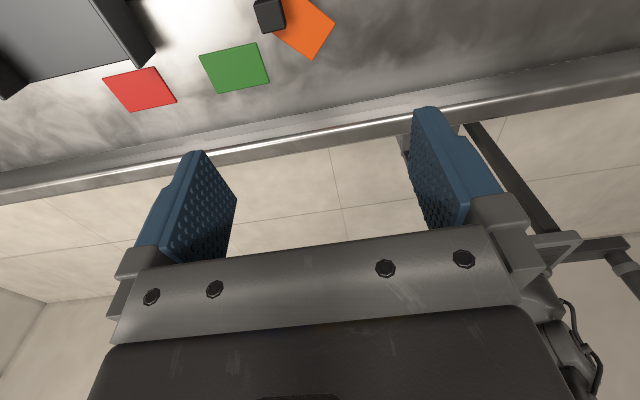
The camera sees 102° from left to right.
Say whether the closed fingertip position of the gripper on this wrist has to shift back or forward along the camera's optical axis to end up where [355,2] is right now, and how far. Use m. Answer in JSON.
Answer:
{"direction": "forward", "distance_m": 0.213}

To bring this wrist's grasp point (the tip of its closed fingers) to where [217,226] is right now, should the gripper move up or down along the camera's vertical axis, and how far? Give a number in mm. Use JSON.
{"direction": "down", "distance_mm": 32}

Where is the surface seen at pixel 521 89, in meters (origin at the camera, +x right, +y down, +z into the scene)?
(0.293, -0.161, 0.381)

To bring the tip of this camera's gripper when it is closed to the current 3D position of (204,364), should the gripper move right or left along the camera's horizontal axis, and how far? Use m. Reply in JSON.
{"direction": "left", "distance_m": 0.021}

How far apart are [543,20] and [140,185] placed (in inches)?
72.36

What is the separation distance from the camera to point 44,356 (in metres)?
2.505

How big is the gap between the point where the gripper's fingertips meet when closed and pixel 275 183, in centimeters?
149.1

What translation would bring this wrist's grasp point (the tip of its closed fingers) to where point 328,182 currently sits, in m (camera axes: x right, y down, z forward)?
(0.056, -0.088, 1.475)

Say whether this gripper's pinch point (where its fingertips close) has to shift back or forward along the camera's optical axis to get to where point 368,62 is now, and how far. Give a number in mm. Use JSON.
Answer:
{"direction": "forward", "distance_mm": 271}

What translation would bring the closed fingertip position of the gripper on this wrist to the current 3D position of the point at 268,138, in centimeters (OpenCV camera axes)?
(-8.0, -8.0, 29.6)

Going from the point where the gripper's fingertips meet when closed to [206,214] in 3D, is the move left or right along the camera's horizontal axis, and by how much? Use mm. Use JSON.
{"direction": "left", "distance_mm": 46}

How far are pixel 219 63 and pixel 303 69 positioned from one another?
125 millimetres

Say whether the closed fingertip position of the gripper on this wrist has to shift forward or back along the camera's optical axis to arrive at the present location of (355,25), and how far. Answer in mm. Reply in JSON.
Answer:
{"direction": "forward", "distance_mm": 233}

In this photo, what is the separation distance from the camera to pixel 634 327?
1.811m

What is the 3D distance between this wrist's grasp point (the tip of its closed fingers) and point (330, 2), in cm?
31.9

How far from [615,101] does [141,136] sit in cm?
194.0

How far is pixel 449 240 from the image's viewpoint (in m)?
0.063

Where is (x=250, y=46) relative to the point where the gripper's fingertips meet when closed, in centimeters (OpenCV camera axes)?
(-9.5, -19.9, 24.3)

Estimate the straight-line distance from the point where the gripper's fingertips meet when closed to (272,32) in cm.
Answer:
31.9

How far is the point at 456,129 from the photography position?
78.9 centimetres
